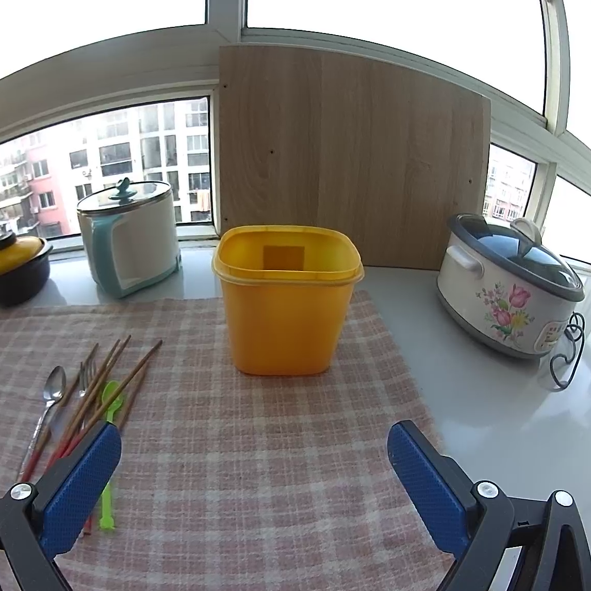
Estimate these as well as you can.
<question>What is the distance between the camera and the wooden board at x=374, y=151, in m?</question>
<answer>0.470</answer>
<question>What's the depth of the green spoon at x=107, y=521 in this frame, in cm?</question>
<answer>22.0</answer>
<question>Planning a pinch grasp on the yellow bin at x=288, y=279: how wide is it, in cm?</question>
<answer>11.9</answer>
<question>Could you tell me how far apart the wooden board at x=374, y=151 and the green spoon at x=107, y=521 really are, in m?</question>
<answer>0.642</answer>
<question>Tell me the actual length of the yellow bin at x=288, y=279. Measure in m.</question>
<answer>0.170</answer>
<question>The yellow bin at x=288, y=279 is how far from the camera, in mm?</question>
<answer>268</answer>
